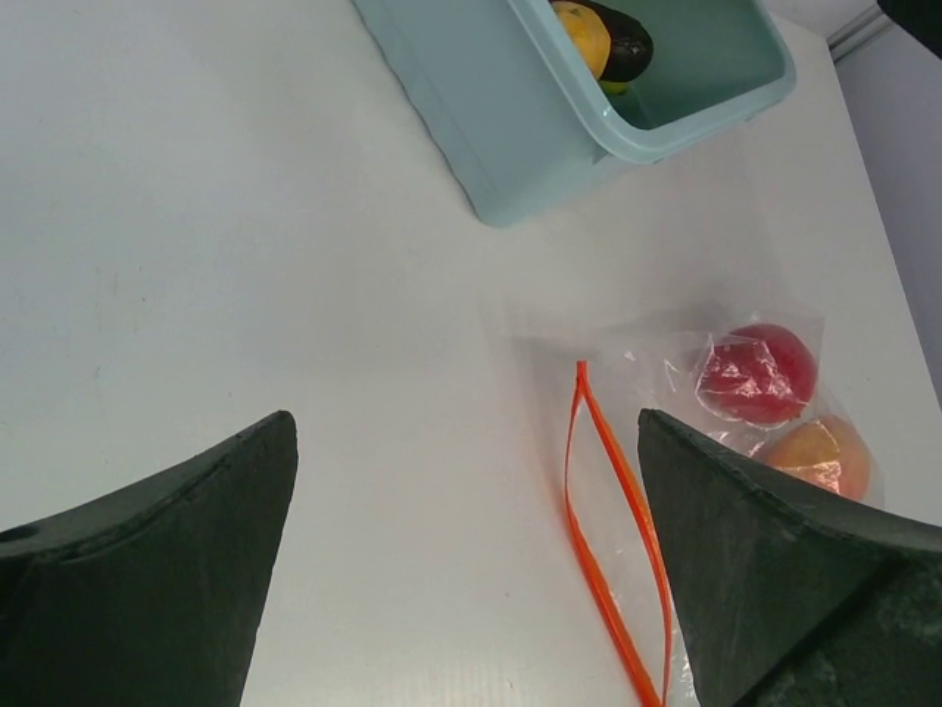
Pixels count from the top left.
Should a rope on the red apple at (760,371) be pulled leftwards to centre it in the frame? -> Yes.
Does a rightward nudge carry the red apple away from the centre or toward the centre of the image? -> Away from the centre.
